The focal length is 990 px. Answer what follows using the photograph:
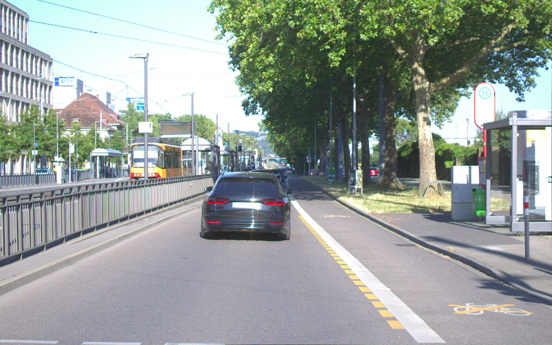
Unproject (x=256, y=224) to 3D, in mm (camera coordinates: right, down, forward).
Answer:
(-343, 1087, 19316)

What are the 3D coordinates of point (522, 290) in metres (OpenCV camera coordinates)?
(3.24, 1.57, 12.84)

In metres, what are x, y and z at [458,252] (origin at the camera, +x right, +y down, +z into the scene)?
(3.28, 1.47, 17.50)

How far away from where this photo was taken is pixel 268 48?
37.1 m

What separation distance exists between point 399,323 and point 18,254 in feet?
20.7

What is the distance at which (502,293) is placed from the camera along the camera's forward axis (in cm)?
1239

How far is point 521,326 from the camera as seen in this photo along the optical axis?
9.77m

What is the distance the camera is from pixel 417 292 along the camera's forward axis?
12277 millimetres

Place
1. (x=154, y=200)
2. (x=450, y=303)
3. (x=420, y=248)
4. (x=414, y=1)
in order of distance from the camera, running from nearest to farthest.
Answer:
1. (x=450, y=303)
2. (x=420, y=248)
3. (x=154, y=200)
4. (x=414, y=1)

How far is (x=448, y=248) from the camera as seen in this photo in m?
18.6

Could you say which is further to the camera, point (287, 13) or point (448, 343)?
point (287, 13)

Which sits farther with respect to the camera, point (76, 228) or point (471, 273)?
point (76, 228)

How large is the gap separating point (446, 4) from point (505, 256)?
54.4 ft

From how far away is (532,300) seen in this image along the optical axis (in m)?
11.9

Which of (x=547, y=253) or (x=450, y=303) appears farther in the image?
(x=547, y=253)

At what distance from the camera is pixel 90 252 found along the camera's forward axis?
15657 millimetres

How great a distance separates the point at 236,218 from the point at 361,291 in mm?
7645

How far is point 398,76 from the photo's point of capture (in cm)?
5411

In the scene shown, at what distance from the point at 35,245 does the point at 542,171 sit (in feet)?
45.7

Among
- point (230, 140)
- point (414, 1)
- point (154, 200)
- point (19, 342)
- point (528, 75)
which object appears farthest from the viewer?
point (230, 140)

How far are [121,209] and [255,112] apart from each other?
150ft

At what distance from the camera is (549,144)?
24.2 meters

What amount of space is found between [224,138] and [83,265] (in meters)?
49.8
